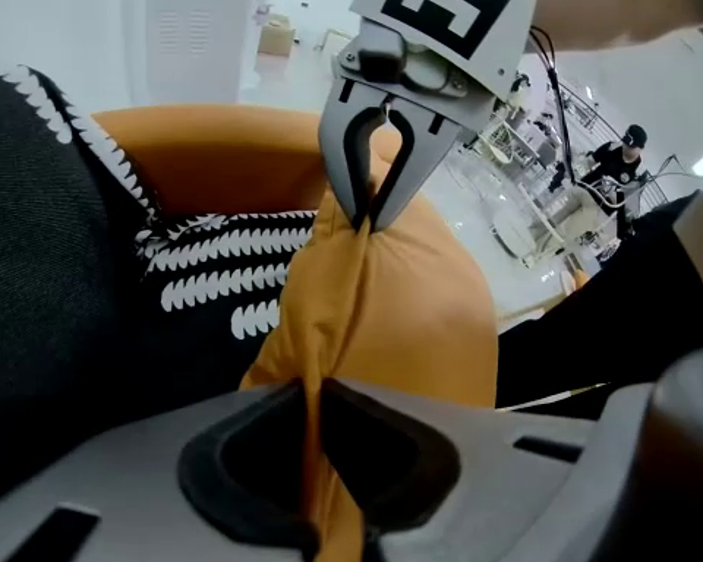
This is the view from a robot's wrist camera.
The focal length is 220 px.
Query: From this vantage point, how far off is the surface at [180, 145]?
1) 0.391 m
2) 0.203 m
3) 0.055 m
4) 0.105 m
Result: 2) 0.203 m
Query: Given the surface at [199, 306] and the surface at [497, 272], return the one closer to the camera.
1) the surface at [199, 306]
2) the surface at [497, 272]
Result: 1) the surface at [199, 306]
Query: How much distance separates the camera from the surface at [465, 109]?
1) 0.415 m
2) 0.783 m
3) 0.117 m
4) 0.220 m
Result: 3) 0.117 m
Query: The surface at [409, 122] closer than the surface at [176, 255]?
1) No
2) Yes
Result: 2) Yes
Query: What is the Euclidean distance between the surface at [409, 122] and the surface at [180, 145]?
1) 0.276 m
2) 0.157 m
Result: 1) 0.276 m
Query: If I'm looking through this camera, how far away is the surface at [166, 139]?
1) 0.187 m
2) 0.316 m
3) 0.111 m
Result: 1) 0.187 m
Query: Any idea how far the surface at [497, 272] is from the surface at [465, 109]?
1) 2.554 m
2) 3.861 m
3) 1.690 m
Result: 3) 1.690 m
